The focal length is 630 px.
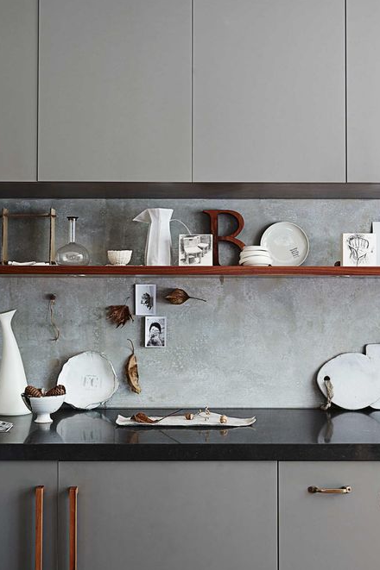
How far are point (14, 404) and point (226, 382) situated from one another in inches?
30.8

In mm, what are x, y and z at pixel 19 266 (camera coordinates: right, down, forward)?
(-573, -61, 2094)

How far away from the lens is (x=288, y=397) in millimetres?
2392

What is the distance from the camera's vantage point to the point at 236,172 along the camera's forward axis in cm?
204

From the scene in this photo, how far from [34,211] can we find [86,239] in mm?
228

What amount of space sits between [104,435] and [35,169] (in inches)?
34.4

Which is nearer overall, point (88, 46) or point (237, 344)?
point (88, 46)

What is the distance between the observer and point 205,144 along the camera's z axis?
203cm

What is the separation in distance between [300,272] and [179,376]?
623mm

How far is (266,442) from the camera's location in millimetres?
1813

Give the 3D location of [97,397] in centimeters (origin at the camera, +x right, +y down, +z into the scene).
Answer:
(-35, 42, 233)

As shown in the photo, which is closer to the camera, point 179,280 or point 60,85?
point 60,85

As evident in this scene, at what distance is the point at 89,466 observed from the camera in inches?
70.1

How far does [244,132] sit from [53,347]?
3.48ft

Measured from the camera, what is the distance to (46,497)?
177cm

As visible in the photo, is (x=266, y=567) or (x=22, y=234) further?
(x=22, y=234)

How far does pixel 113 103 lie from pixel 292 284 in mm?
949

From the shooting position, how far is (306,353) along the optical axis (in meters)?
2.40

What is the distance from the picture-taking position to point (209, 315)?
7.86ft

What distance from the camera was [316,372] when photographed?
2397 mm

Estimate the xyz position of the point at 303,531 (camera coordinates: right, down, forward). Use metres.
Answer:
(0.32, 0.70, 1.80)
